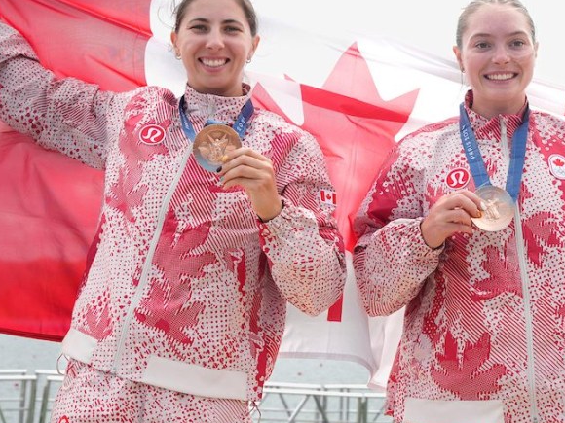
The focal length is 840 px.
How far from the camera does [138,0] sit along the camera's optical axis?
11.8 feet

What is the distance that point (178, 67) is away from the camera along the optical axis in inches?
138

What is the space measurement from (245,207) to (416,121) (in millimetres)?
1259

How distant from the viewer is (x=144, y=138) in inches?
104

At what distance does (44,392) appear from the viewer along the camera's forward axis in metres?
9.20

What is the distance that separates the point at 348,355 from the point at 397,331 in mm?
218

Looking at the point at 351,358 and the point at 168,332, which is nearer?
the point at 168,332

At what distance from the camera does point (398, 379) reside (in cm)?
254

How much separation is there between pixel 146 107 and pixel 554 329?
144cm

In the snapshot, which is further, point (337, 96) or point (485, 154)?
point (337, 96)

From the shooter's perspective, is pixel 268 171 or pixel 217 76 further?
pixel 217 76

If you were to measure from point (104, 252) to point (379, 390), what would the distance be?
135 centimetres

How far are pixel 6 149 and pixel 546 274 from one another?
2.11m

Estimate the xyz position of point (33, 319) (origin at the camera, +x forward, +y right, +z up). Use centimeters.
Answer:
(322, -93, -41)

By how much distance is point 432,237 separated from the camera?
7.69 feet

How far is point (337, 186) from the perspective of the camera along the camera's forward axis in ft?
11.2

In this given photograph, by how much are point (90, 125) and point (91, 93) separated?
0.13 meters

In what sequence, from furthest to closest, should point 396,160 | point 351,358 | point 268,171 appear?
point 351,358, point 396,160, point 268,171

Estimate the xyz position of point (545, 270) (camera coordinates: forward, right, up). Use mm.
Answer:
(2367, 754, -171)

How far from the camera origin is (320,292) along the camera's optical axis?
96.4 inches

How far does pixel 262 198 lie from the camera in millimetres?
2277

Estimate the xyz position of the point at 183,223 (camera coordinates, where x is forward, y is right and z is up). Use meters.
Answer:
(2.44, -0.28, -0.03)

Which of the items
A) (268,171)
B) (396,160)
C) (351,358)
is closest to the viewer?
(268,171)
